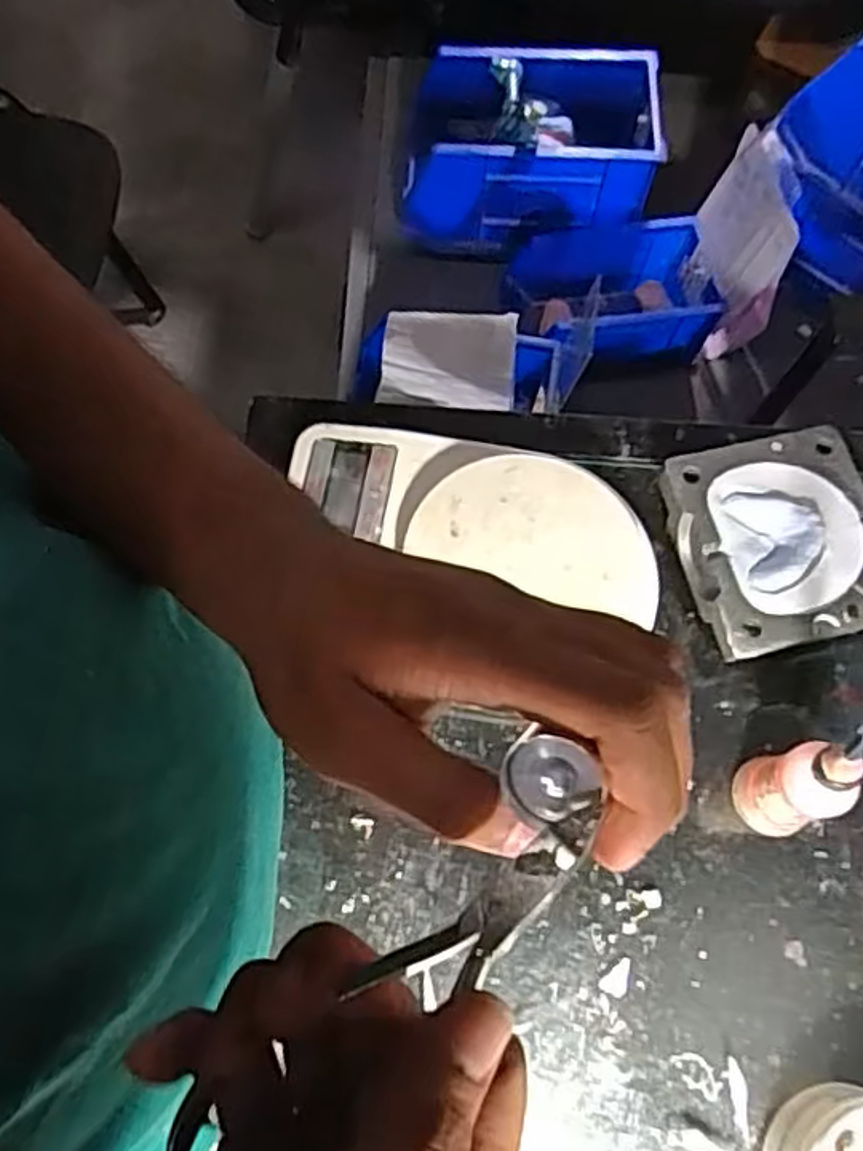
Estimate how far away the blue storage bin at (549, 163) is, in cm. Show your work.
Edges: (408, 150), (667, 150)
Actual size ≈ 23.7 cm
Size in the image = 667 − 408 = 259 px
Focal length ≈ 910 px
Depth = focal length × actual size ÷ size in the image = 910 × 23.7 ÷ 259 = 83.3 cm
